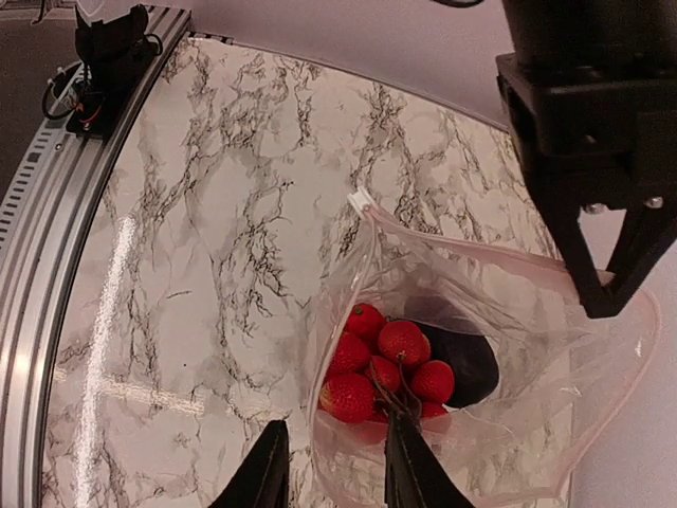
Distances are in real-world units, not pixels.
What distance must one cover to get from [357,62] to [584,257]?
63.1 centimetres

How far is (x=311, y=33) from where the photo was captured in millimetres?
564

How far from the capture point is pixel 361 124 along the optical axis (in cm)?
52.9

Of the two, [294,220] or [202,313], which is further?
[294,220]

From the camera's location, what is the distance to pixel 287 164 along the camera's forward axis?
0.458 meters

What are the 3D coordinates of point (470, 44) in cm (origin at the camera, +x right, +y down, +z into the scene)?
(25.6, -37.6, 55.9)

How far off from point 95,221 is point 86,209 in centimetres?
2.2

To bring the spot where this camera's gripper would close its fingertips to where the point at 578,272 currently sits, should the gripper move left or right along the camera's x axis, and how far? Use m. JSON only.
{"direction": "right", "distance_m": 0.086}

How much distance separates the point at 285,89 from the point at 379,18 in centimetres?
21.6

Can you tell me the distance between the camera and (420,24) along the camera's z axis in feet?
1.758

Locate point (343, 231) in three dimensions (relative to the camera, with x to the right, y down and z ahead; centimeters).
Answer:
(1.6, -2.4, 44.5)

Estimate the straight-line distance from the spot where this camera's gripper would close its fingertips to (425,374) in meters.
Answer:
0.197

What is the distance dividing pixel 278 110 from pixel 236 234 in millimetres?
205

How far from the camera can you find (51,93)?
0.385 meters

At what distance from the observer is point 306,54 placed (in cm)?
60.3

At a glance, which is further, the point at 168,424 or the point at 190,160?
the point at 190,160

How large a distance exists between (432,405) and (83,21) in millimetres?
524

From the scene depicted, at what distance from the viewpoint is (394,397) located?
262mm

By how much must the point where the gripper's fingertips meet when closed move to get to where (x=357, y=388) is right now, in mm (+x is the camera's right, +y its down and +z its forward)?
(19, 49, 161)

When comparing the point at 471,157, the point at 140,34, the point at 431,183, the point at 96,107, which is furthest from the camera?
the point at 471,157

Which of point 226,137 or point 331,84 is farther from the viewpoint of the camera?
point 331,84

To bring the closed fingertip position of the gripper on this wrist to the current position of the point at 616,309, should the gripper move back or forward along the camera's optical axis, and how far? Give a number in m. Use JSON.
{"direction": "forward", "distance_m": 0.021}

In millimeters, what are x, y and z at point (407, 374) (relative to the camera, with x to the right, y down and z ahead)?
(63, 99, 277)

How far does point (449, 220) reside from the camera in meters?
0.508

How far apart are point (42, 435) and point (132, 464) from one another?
101 millimetres

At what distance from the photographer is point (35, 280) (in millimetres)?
305

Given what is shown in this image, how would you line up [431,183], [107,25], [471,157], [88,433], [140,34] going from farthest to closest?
[471,157], [431,183], [140,34], [107,25], [88,433]
